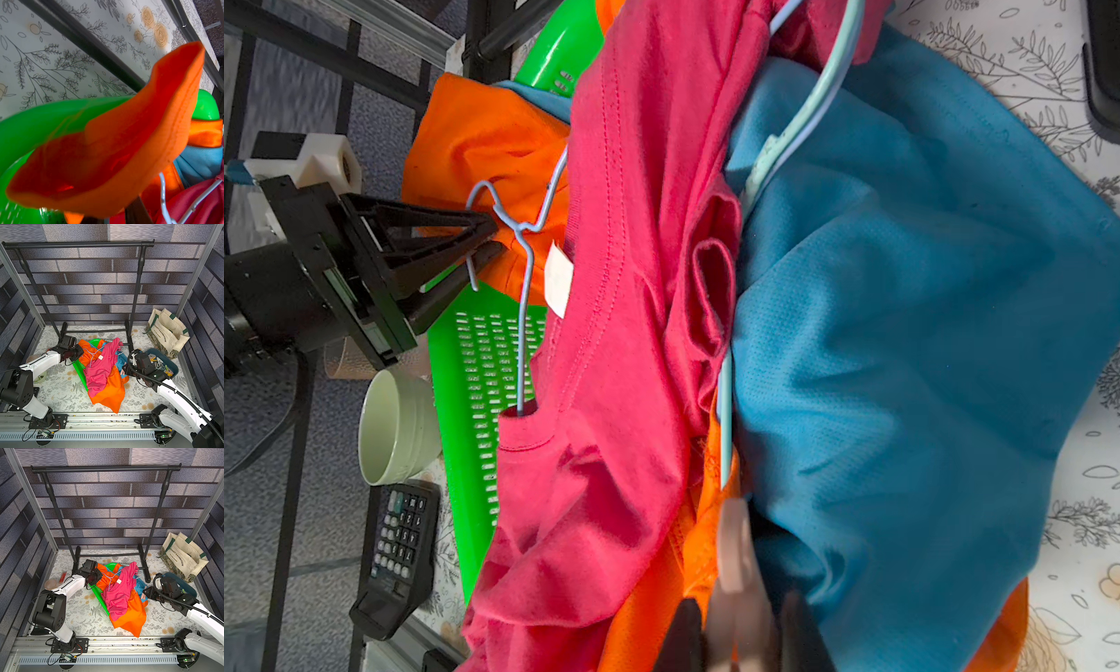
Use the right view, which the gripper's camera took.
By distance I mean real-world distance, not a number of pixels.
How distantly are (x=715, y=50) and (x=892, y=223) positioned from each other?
81 mm

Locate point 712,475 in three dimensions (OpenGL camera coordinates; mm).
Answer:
(13, -40, -139)

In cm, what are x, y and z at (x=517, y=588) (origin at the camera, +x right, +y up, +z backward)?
(-5.0, -7.8, -15.9)

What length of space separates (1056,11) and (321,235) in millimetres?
376

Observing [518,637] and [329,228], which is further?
[329,228]

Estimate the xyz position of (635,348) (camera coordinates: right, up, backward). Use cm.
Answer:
(-1.1, -0.4, -15.4)

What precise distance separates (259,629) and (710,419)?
2.462 ft

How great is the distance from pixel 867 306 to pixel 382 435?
24.00 inches

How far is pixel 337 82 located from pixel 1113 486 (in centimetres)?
90.6

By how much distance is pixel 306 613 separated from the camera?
2.116 feet

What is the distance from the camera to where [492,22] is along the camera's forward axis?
57.9cm

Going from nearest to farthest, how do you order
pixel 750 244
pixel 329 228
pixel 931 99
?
pixel 750 244 < pixel 931 99 < pixel 329 228

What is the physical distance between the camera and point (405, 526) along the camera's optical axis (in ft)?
1.90

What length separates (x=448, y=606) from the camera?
517 millimetres

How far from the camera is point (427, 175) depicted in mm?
349

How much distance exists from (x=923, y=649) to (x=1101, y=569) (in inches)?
4.67

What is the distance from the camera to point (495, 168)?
336mm

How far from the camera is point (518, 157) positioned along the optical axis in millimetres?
330

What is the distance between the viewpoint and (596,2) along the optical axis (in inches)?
11.47

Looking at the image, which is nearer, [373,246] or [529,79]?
[373,246]

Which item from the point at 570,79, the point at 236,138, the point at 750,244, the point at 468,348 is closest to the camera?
the point at 750,244

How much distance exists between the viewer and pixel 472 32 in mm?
575

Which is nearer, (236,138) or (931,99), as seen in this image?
(931,99)
